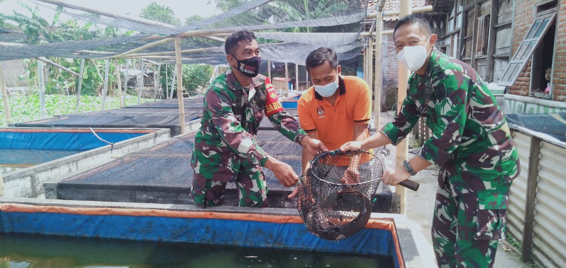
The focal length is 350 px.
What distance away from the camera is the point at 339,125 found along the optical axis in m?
2.73

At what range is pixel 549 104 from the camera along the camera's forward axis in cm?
495

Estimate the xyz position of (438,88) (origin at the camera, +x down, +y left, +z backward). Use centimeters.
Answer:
(-22, -74, -169)

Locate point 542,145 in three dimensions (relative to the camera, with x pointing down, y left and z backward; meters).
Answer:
(0.09, -2.03, -2.78)

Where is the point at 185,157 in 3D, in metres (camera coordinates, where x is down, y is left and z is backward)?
(0.33, 1.37, -5.00)

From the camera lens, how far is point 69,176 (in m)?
4.05

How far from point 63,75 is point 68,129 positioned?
1381 cm

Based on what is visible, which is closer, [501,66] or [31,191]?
[31,191]

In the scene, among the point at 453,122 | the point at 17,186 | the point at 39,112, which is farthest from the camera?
the point at 39,112

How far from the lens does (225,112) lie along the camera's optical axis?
247cm

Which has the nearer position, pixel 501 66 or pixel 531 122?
pixel 531 122

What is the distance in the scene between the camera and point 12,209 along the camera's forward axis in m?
3.11

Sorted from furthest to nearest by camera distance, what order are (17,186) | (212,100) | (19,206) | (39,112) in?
(39,112)
(17,186)
(19,206)
(212,100)

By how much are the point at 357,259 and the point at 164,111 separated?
9.76 meters

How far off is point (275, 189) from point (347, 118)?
1.12 meters

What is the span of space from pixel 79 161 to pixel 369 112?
4.57 meters

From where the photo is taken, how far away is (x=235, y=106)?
263cm

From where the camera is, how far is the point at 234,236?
9.40ft

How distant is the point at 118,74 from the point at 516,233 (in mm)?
12582

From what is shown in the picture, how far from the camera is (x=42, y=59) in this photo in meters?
8.45

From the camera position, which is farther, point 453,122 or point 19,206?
point 19,206

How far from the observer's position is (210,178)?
8.87ft

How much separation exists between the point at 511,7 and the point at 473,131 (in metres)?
6.64
